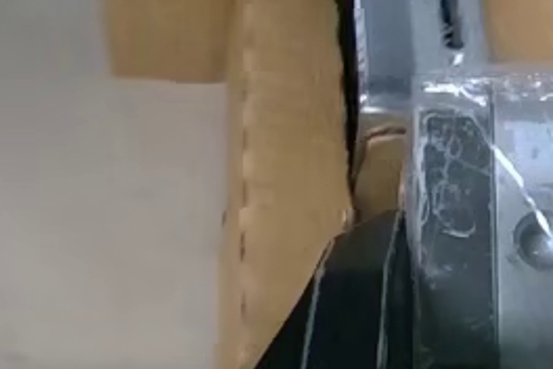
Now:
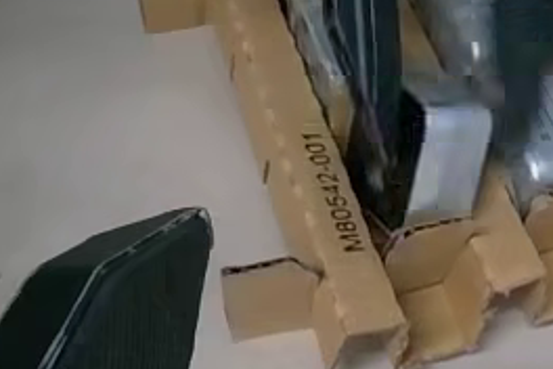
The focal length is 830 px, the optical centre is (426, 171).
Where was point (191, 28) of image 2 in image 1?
[193, 83]
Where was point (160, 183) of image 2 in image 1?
out of view
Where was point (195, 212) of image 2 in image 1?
on the gripper
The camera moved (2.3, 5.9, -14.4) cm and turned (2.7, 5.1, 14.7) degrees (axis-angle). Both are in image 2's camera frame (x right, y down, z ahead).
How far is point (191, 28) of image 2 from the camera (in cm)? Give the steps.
Match in image 1: (193, 83)
Lens distortion: small
Corrected for the turn = (193, 83) rotated by (-2.7, -5.1, -14.7) degrees = (102, 193)
Shift in y = 193 - 28 = 165 px
Pixels from centre = 193 - 171 = 22 px
Depth = (focal length * move down - pixels from centre * move ahead) / shift = (830 * 5.9 - 22 * (-14.4)) / 165 = (4897 - (-316.8)) / 165 = 5213.8 / 165 = 31.6 cm
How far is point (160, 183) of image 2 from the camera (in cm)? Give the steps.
Match in image 1: out of view, so can't triangulate
Estimated depth ≈ 27.2 cm
